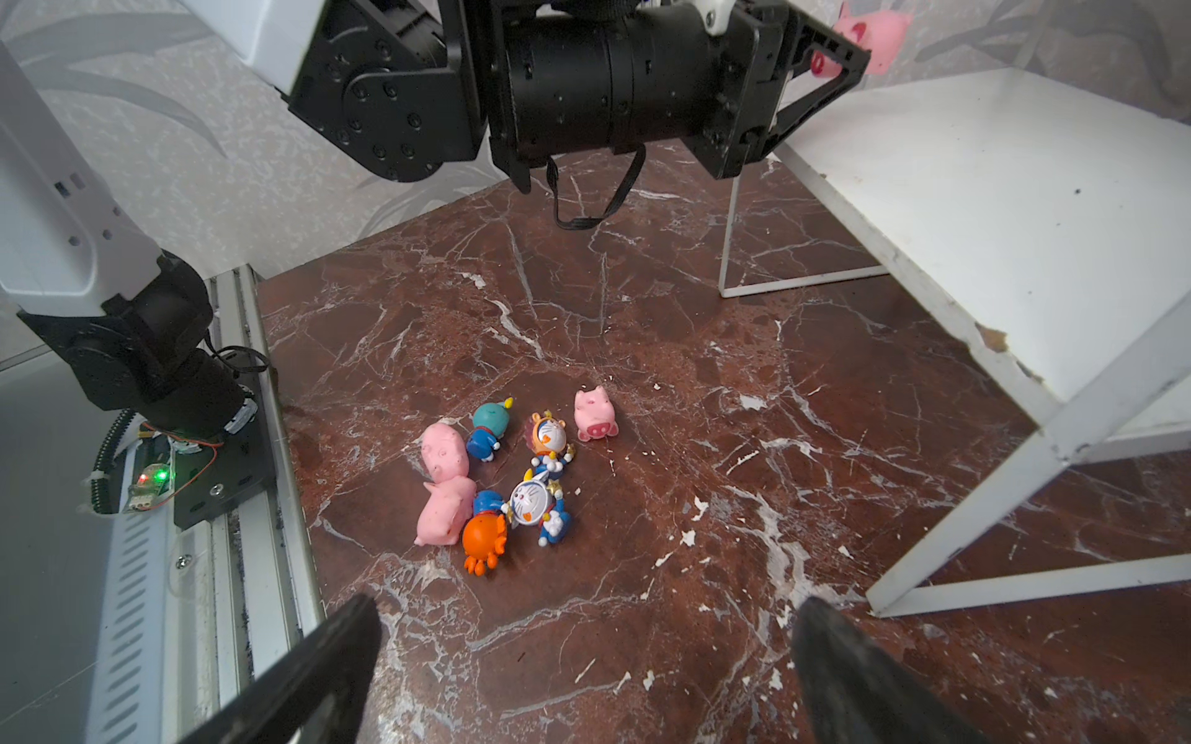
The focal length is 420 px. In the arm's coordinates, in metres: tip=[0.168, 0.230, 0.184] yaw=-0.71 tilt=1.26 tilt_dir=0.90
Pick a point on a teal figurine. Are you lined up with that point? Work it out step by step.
Teal figurine: pixel (490, 420)
Going straight down, the gripper lands at: (620, 734)
Error right in the picture ≈ -0.087 m
Error up in the picture ≈ 0.185 m
Picture right, in the arm's axes = (cos(yaw), sin(yaw)) = (cos(-0.71), sin(-0.71)) = (0.758, -0.652)
Picture up, in the arm's axes = (-sin(yaw), cos(yaw)) = (0.652, 0.758)
Move = error right × picture right + error up × picture up = -0.087 × (0.758, -0.652) + 0.185 × (0.652, 0.758) = (0.055, 0.197) m
Target = tip + move = (0.168, 0.230) + (0.055, 0.197) = (0.223, 0.427) m
Length of the move = √(0.055² + 0.197²) = 0.205 m
Lined up (within 0.02 m)? 0.205 ≥ 0.02, so no
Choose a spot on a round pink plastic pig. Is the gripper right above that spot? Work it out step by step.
Round pink plastic pig: pixel (593, 407)
Going straight down, the gripper lands at: (620, 734)
Error right in the picture ≈ -0.004 m
Error up in the picture ≈ 0.185 m
Picture right, in the arm's axes = (cos(yaw), sin(yaw)) = (cos(-0.71), sin(-0.71)) = (0.758, -0.652)
Picture up, in the arm's axes = (-sin(yaw), cos(yaw)) = (0.652, 0.758)
Move = error right × picture right + error up × picture up = -0.004 × (0.758, -0.652) + 0.185 × (0.652, 0.758) = (0.118, 0.143) m
Target = tip + move = (0.168, 0.230) + (0.118, 0.143) = (0.286, 0.373) m
Length of the move = √(0.118² + 0.143²) = 0.185 m
Lined up (within 0.02 m)? 0.185 ≥ 0.02, so no
